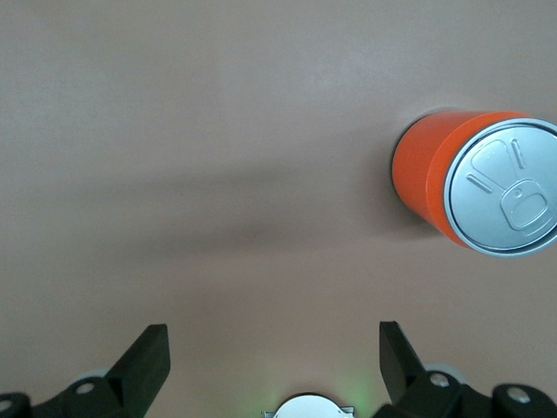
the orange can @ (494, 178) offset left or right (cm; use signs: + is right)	+23
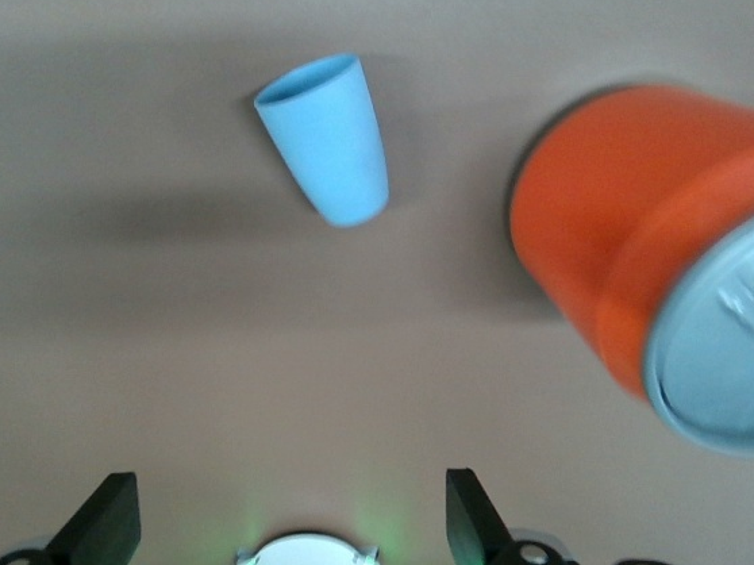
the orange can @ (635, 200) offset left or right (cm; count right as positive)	+18
